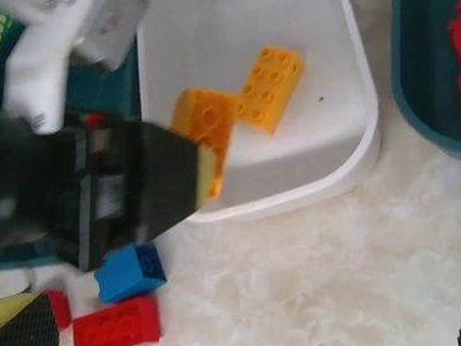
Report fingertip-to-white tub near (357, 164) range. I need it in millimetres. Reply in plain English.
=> Distance from the claw tips to the white tub near (357, 164) is estimated at 200 mm.
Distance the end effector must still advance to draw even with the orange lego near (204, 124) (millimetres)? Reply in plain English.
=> Ignoring sideways offset, the orange lego near (204, 124) is ahead of the fingertips along the tool axis by 187 mm.
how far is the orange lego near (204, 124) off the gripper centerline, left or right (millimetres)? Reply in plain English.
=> Compared with the fingertips, the orange lego near (204, 124) sits off to the side by 30 mm to the left.
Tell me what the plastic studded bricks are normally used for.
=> Building toy models
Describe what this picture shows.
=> A robot gripper is over a white container with yellow-orange toy bricks, with blue and red bricks lying on a pale marbled surface nearby.
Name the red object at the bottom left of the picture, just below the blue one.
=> It is a red toy building brick.
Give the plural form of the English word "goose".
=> The plural of "goose" is "geese".
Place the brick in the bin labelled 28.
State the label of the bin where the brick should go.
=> Bin 28
